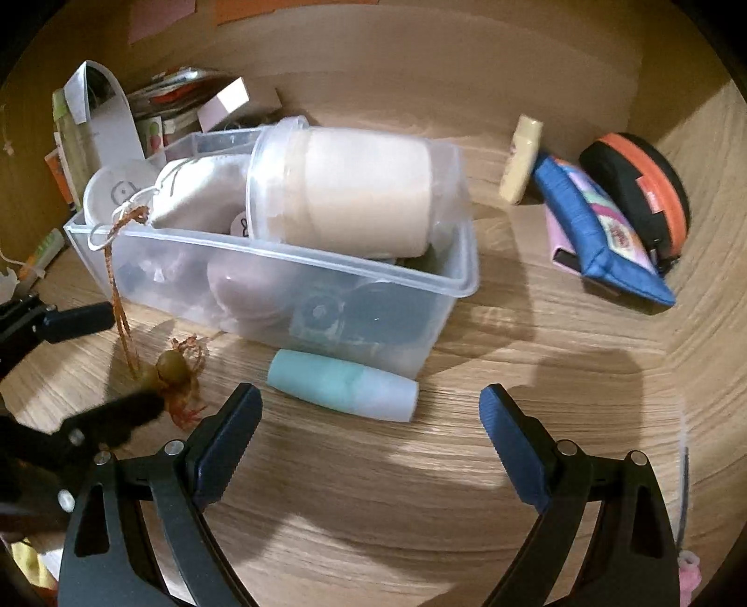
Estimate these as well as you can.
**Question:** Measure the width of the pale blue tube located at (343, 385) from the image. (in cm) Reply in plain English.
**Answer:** To grasp the pale blue tube located at (343, 385), the gripper must open about 2.4 centimetres.

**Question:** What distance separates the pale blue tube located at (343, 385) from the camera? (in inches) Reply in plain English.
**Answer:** The depth of the pale blue tube located at (343, 385) is 5.0 inches.

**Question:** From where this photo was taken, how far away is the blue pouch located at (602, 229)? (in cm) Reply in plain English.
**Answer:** From where the picture was taken, the blue pouch located at (602, 229) is about 15.5 centimetres away.

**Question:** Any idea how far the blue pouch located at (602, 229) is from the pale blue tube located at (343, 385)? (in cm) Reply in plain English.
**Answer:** The straight-line distance between the blue pouch located at (602, 229) and the pale blue tube located at (343, 385) is 20.9 centimetres.

